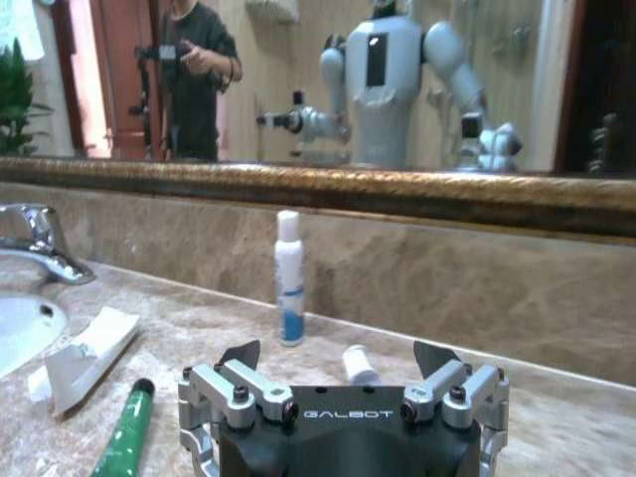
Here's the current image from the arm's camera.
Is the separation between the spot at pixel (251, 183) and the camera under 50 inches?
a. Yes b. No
a.
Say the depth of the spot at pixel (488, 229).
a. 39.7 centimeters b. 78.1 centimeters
a.
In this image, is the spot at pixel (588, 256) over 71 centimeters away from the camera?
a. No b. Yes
a.
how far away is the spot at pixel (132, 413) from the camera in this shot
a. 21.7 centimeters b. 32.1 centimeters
b.
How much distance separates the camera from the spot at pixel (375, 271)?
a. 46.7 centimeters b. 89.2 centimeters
a.
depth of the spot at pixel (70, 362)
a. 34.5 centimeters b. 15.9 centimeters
a.
